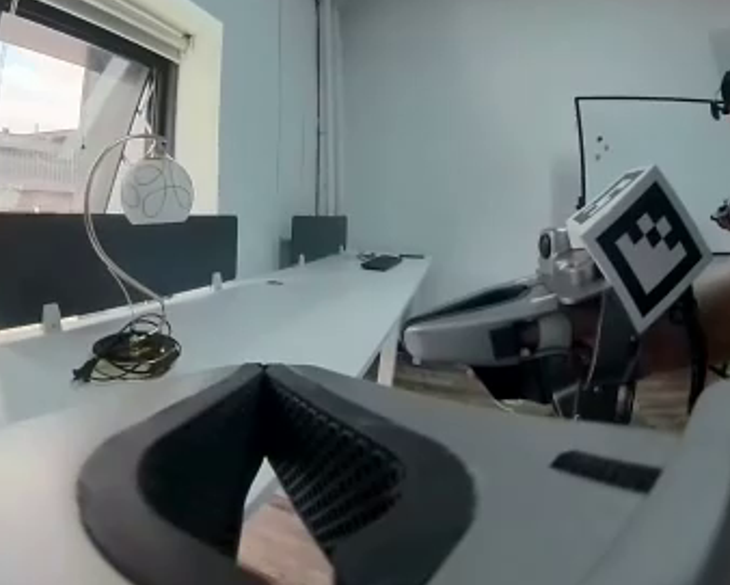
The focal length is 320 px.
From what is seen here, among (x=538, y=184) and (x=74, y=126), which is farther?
(x=538, y=184)

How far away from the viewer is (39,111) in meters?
0.57

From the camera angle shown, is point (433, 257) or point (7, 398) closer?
point (7, 398)

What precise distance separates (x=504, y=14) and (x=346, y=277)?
2120 millimetres

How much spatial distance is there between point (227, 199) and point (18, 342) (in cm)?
84.2

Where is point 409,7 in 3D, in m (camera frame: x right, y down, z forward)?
(0.467, -1.980, 1.850)

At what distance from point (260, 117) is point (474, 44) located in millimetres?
1661

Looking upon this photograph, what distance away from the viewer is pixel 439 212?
86.55 inches

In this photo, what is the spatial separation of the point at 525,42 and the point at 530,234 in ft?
4.17

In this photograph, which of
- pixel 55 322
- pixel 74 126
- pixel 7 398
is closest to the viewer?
pixel 7 398

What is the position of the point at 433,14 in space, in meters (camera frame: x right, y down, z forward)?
(0.623, -1.884, 1.841)

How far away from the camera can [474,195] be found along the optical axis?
83.87 inches

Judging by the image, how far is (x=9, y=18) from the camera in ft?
1.08

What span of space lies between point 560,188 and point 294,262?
1.75m

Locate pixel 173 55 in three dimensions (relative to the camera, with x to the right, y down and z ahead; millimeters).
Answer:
(-691, -902, 873)

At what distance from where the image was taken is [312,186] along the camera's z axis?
6.112 feet

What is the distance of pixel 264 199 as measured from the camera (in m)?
1.35

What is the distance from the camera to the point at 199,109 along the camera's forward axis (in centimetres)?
95.6

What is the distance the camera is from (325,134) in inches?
75.23

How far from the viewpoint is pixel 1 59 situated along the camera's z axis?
0.36 metres

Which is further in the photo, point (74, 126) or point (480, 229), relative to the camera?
point (480, 229)

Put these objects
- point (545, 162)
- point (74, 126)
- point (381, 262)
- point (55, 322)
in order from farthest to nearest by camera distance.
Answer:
point (545, 162) → point (381, 262) → point (74, 126) → point (55, 322)

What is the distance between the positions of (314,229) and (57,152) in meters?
1.22
